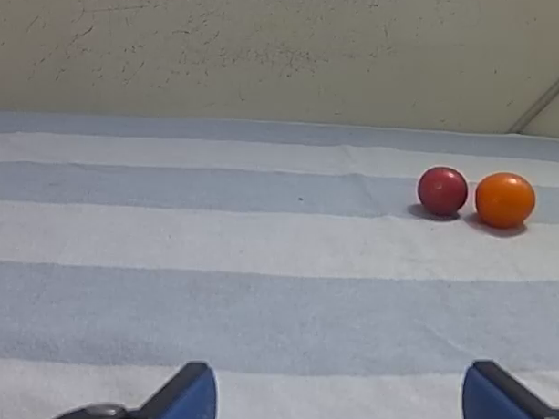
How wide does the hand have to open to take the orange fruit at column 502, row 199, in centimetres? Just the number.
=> 3
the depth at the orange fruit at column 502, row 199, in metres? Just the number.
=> 0.32
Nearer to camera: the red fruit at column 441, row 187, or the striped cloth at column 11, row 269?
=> striped cloth
